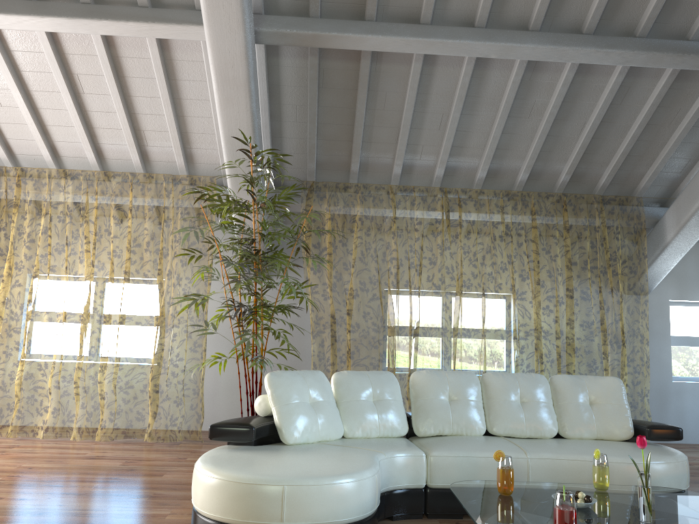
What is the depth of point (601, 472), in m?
2.821
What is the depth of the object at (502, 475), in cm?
270.8
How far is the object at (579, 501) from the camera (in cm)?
254.5
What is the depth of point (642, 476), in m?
2.332
